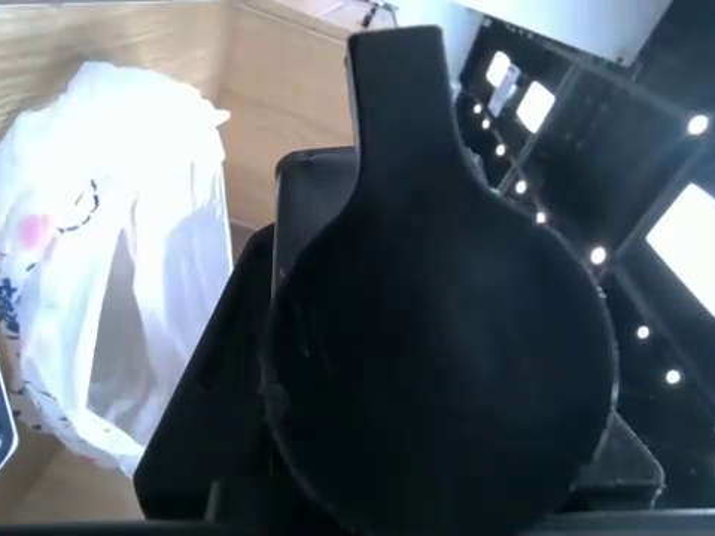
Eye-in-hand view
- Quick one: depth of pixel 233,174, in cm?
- 76.5 centimetres
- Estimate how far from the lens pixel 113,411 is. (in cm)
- 44.0 centimetres
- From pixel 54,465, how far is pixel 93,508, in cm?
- 6.0 centimetres
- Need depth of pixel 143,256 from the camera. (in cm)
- 45.2 centimetres
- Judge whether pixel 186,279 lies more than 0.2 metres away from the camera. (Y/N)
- Y
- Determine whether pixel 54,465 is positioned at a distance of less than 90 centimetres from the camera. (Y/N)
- Y
